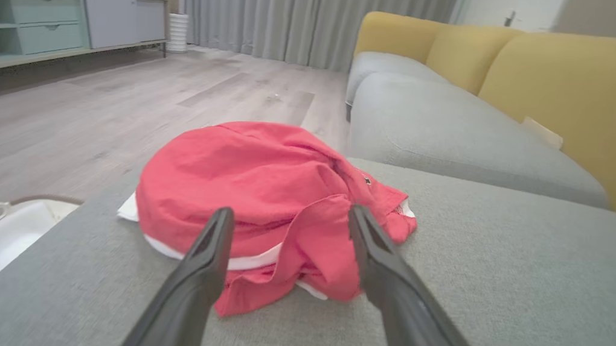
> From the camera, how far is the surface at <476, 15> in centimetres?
264.0
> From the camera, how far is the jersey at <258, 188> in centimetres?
22.9
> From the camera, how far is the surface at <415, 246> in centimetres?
29.8
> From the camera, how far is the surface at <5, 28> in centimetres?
132.5
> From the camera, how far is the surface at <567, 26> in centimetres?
151.0
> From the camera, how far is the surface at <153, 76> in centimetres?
211.2
